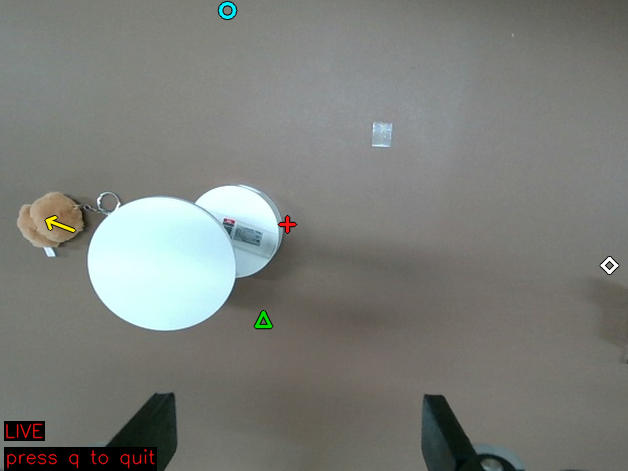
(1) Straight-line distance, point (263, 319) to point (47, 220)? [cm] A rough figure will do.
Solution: about 30 cm
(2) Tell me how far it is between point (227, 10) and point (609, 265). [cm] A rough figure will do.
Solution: about 59 cm
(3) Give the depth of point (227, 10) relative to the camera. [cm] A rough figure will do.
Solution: about 52 cm
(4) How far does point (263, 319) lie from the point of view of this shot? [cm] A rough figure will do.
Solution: about 58 cm
